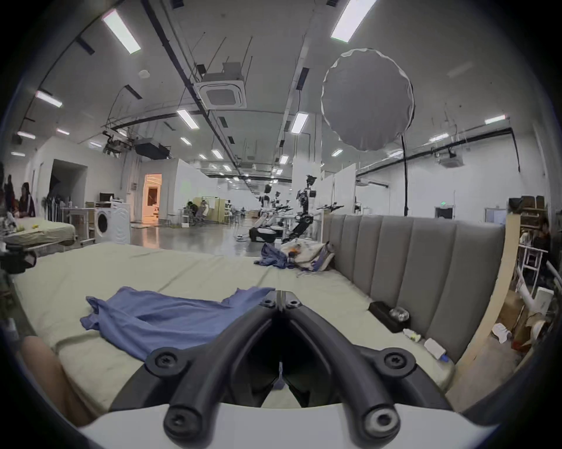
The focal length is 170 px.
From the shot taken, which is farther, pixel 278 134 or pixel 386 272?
pixel 278 134

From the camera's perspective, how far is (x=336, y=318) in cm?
47.3

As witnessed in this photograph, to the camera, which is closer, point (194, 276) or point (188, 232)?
point (194, 276)

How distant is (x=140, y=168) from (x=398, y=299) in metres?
9.29

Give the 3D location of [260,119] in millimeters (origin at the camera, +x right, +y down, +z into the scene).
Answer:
(-897, -4561, 6230)

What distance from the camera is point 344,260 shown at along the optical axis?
2.811 feet

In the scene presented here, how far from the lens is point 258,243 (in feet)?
13.91

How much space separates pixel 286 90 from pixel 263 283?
6.11 meters

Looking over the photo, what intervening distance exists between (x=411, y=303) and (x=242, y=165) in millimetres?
8751

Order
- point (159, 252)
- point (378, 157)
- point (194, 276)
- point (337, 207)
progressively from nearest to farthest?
1. point (194, 276)
2. point (159, 252)
3. point (337, 207)
4. point (378, 157)

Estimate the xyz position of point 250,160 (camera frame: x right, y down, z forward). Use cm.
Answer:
(-157.6, -332.2, 812.7)

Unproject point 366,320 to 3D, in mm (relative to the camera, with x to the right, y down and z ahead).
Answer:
(282, 318, 445)

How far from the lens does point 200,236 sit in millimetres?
4679

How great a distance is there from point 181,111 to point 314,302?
5.13m

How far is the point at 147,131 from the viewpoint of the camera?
496.6cm

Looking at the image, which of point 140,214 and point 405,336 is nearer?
point 405,336

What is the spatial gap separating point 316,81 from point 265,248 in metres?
5.61

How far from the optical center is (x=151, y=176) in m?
6.05

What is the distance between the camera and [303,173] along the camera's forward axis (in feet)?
20.64

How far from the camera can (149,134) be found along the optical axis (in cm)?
502.4

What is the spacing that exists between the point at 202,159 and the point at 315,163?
18.195ft

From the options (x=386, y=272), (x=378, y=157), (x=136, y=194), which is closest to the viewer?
(x=386, y=272)

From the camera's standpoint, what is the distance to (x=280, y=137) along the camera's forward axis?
6.68 metres
